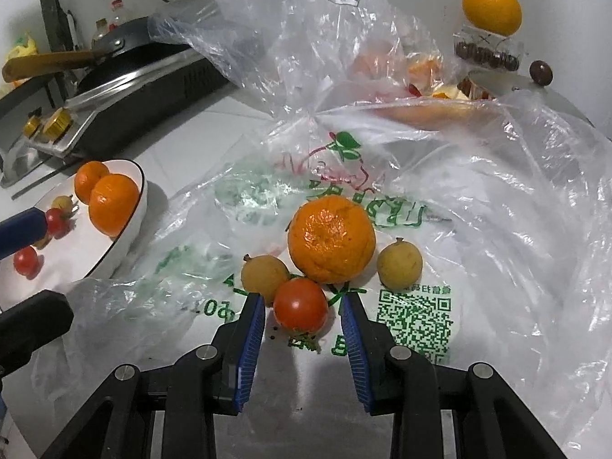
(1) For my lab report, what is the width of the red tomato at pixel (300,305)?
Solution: 1.0 in
